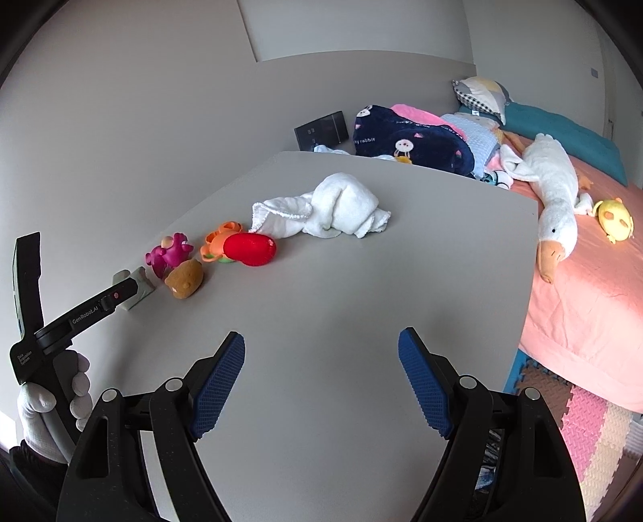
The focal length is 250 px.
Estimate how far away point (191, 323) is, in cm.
20.8
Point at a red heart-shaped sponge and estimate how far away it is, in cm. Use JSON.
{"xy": [251, 249], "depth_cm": 20.8}
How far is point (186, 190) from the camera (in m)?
0.382
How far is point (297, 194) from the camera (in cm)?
33.0
